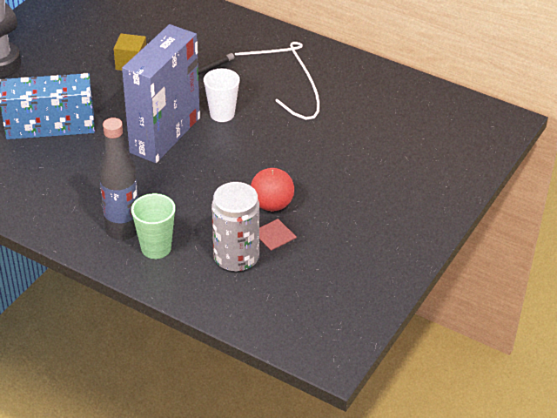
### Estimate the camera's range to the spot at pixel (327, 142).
The spot at pixel (327, 142) has a depth from the camera of 2.32 m.

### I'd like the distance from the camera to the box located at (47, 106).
Judging by eye, the box located at (47, 106) is 2.27 m from the camera.

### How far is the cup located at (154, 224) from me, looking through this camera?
From where the picture was taken, the cup located at (154, 224) is about 2.02 m away.

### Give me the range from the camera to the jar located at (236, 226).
The distance from the camera to the jar located at (236, 226) is 2.00 m.

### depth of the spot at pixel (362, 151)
The camera sees the spot at pixel (362, 151) at a depth of 2.30 m.

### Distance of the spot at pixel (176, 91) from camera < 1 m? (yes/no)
no

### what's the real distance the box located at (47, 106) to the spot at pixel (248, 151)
As the crow flies, the box located at (47, 106) to the spot at pixel (248, 151) is 0.37 m.

